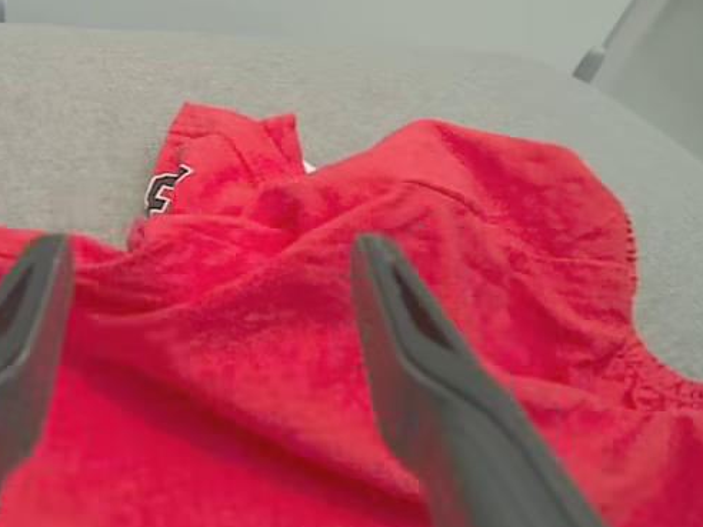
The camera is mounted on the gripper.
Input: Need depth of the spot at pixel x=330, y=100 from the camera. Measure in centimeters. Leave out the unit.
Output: 36.7
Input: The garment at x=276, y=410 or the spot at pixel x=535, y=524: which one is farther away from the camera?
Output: garment at x=276, y=410
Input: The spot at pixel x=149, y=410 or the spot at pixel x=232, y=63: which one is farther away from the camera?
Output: spot at pixel x=232, y=63
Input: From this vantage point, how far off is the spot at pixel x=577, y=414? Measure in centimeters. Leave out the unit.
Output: 22.3
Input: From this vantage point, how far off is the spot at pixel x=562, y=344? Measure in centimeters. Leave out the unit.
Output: 25.1
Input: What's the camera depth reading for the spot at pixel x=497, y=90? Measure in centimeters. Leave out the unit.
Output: 48.9
